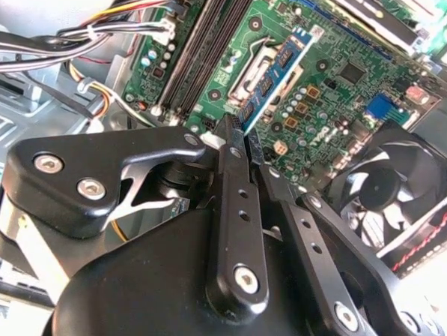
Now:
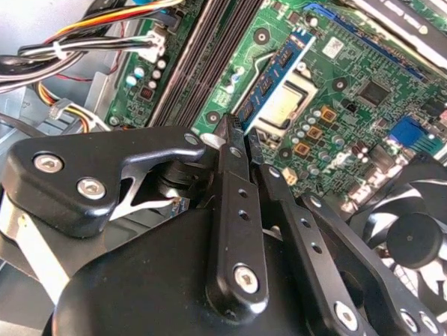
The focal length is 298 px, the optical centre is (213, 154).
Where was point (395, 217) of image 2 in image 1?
[367, 175]
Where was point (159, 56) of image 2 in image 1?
[169, 40]
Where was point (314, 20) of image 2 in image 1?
[299, 10]
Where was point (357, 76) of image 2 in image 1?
[337, 58]
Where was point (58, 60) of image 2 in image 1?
[90, 40]
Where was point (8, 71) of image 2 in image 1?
[51, 48]
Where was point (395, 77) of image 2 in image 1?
[369, 59]
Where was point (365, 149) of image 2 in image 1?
[346, 122]
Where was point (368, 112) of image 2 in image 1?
[347, 90]
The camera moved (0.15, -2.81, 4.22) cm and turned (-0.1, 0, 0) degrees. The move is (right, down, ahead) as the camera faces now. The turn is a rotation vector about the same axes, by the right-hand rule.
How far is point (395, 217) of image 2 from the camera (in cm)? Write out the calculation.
Match in image 1: (367, 175)
Lens distortion: small
With the camera's turn undone = (367, 175) rotated by (0.1, 0, 0) degrees = (367, 174)
Parallax in y = 174 − 217 = -43 px
Pixels from centre = 174 − 154 = 20 px
Depth = (focal length × move down − pixels from centre × move ahead) / parallax = (298 × (-2.81) − 20 × 4.22) / (-43) = (-837.38 − 84.4) / (-43) = -921.78 / (-43) = 21.4 cm
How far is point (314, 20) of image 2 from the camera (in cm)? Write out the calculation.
Match in image 1: (299, 10)
Lens distortion: small
With the camera's turn undone = (299, 10) rotated by (0.1, 0, 0) degrees = (299, 9)
Parallax in x = 299 − 314 = -15 px
Pixels from centre = 299 − 213 = 86 px
Depth = (focal length × move right − pixels from centre × move ahead) / parallax = (298 × 0.15 − 86 × 4.22) / (-15) = (44.7 − 362.92) / (-15) = -318.22 / (-15) = 21.2 cm
